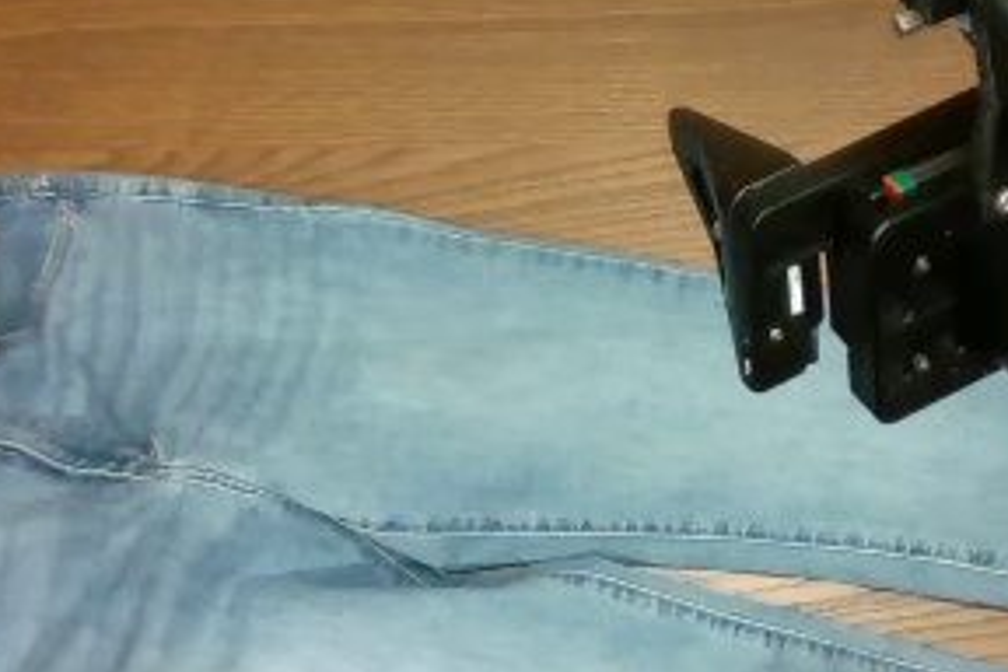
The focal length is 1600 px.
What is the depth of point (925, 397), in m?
0.397
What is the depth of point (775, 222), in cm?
36.8
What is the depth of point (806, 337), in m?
0.396
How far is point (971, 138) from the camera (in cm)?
36.7
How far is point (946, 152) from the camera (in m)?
0.365
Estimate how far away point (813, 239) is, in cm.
37.7
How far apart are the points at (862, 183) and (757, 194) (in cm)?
2.4
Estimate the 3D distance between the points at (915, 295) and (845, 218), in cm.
2.8
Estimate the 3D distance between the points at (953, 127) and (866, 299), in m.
0.045
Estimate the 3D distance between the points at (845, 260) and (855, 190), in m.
0.016
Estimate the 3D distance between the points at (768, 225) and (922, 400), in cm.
6.6
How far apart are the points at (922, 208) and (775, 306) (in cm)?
4.5
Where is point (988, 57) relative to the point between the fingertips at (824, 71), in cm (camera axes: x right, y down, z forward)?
4.9, -0.5, 0.7
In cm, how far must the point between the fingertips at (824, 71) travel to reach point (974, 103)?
8.5
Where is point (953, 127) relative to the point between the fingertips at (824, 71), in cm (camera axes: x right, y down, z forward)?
1.8, 2.8, -8.4
